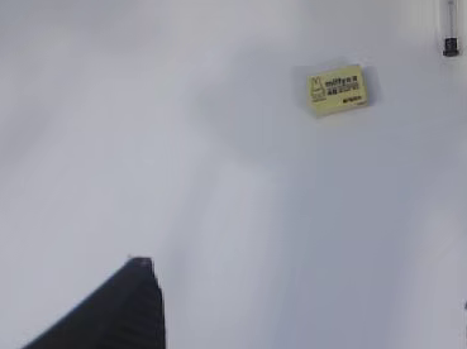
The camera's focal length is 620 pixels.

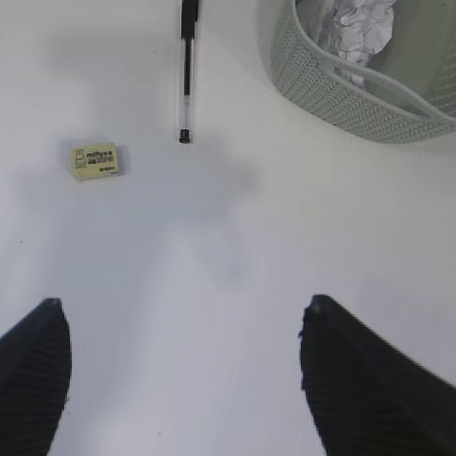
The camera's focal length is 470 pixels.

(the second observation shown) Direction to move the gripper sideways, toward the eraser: left.
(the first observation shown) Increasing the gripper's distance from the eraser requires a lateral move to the left.
